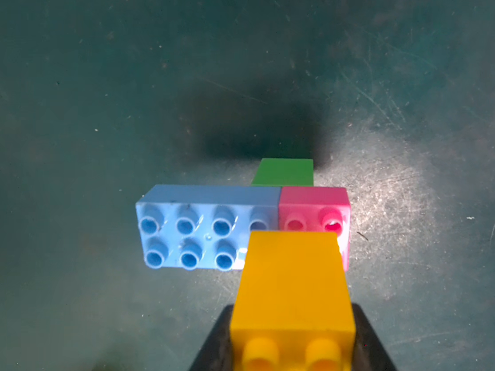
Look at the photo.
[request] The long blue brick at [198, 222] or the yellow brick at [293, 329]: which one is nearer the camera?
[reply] The closer one is the yellow brick.
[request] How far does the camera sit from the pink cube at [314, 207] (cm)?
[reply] Around 13.0 cm.
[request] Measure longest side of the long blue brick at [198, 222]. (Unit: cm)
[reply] My estimate is 6.2 cm.
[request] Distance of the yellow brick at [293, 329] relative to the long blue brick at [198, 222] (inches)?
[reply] They're about 2.8 in apart.
